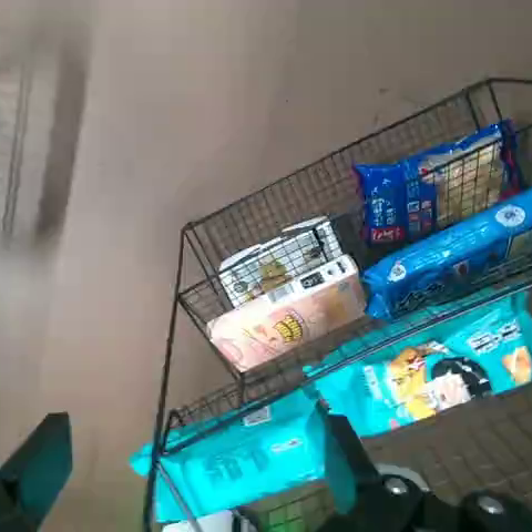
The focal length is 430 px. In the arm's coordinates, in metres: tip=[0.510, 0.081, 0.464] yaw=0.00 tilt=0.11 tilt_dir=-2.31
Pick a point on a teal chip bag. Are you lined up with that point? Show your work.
Teal chip bag: pixel (487, 351)
Where the gripper would land: (244, 242)
Gap right in the picture ≈ 0.138 m
Gap up in the picture ≈ -0.002 m
Picture right, in the arm's axes = (cos(yaw), sin(yaw)) = (cos(0.00), sin(0.00)) = (1.000, 0.000)
Picture up, in the arm's axes = (-sin(yaw), cos(yaw)) = (0.000, 1.000)
Move = gap right * picture right + gap up * picture up = 0.138 * (1.000, 0.000) + (-0.002) * (0.000, 1.000) = (0.138, -0.002) m
Target = tip + move = (0.510, 0.081) + (0.138, -0.002) = (0.648, 0.079) m
Distance to move = sqrt(0.138^2 + (-0.002)^2) = 0.138 m
Lined up (within 0.02 m)? 0.138 >= 0.02, so no
